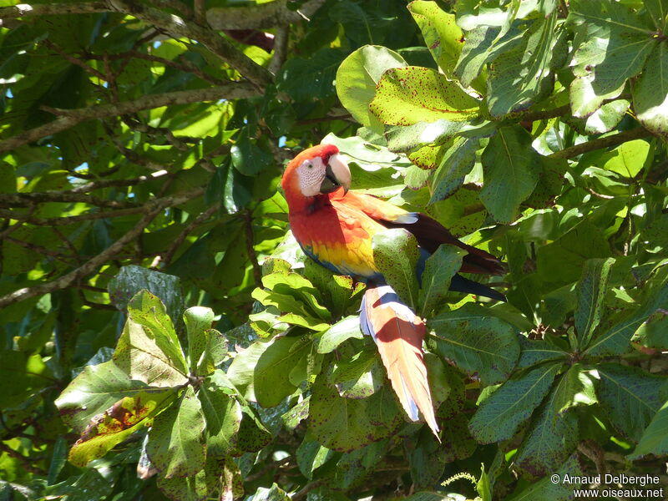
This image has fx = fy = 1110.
- the scarlet macaw located at (x=351, y=255) est. width: 0.2 m
- longest side of the green leaf located at (x=420, y=98): 0.2 m
- the green leaf located at (x=420, y=98)_width: 0.1 m
